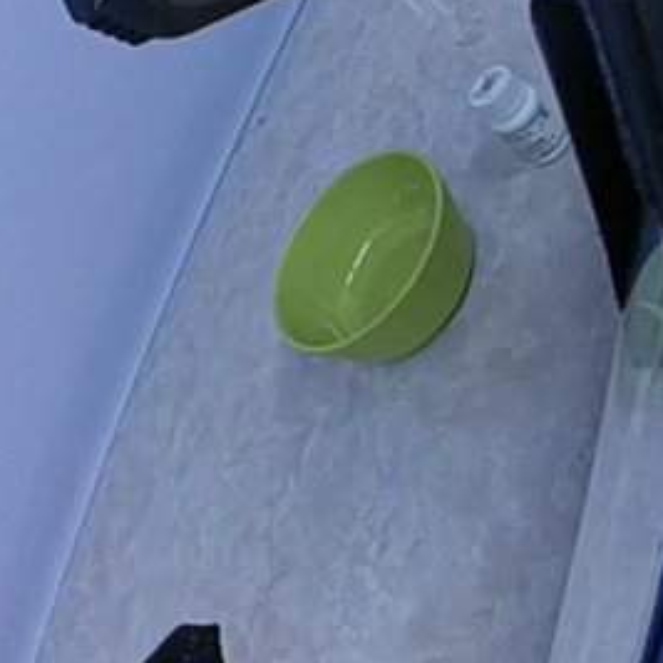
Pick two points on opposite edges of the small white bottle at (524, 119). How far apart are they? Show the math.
Real span ≈ 5.6 cm
Endpoints: (480, 75), (559, 154)
Span in pixels = sqrt((559 - 480)^2 + (154 - 75)^2) = 112 px
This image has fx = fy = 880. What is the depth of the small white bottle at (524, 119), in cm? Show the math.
Distance = focal length * real span / span in pixels = 880 * 5.6 / 112 = 44.0 cm
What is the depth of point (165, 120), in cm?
68.7
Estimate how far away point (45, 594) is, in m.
0.564
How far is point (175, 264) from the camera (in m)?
0.685
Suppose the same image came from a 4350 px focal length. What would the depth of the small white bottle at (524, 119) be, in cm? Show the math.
Distance = focal length * real span / span in pixels = 4350 * 5.6 / 112 = 217.5 cm
